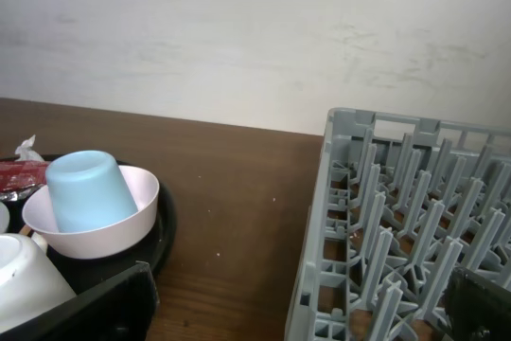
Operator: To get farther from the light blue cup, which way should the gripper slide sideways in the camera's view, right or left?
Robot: Right
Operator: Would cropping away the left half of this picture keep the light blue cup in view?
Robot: No
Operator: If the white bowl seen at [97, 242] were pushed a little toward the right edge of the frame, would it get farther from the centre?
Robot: No
